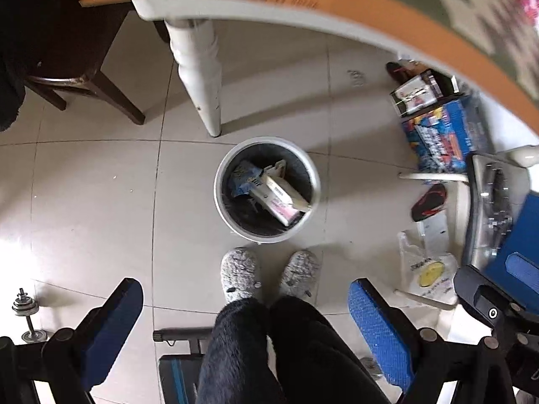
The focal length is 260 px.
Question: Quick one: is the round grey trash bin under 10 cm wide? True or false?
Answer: False

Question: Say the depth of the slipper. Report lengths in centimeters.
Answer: Roughly 85.4 cm

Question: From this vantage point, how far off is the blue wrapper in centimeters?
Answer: Roughly 63.2 cm

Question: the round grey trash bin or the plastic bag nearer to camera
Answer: The round grey trash bin

